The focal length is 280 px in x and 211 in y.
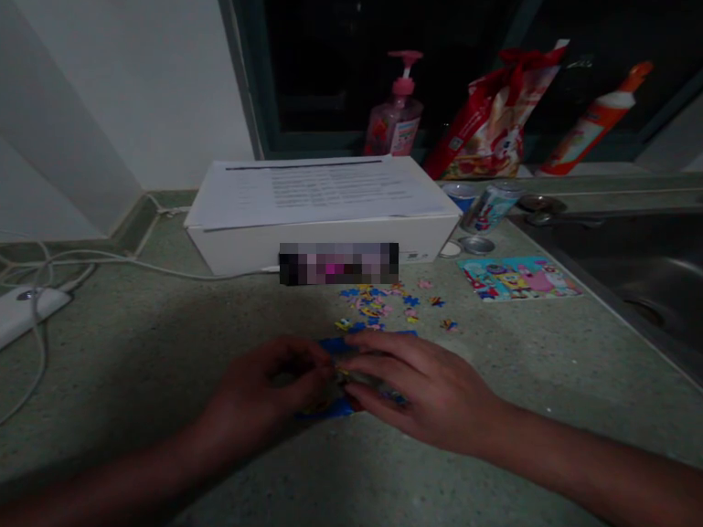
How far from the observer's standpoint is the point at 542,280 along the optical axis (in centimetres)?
45.1

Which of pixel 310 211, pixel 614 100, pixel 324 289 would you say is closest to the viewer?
pixel 310 211

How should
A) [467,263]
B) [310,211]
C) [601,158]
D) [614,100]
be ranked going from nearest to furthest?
[310,211] → [467,263] → [614,100] → [601,158]

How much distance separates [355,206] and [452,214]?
0.404ft

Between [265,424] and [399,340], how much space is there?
0.126 metres

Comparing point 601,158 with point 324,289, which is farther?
point 601,158

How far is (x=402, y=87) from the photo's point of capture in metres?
0.456

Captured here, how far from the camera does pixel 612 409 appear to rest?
314 millimetres

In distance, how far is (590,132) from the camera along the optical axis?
0.562m

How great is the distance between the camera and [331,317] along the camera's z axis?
369 mm

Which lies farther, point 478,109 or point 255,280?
point 478,109

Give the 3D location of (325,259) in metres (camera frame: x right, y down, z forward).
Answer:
(-0.040, -0.007, 0.417)

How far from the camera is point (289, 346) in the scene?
9.73 inches

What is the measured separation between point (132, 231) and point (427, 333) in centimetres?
49.5

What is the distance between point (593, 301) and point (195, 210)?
565mm

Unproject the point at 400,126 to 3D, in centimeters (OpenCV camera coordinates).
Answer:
(8.3, -31.3, 49.0)

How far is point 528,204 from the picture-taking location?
62.6cm

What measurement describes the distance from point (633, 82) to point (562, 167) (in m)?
0.190

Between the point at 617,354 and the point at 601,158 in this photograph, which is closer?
the point at 617,354

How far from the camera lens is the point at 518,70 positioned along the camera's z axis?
0.457m

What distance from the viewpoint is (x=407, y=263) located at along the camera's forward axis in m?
0.449

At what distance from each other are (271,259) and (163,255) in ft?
0.658

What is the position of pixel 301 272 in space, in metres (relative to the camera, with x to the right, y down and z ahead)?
(-0.073, 0.018, 0.397)
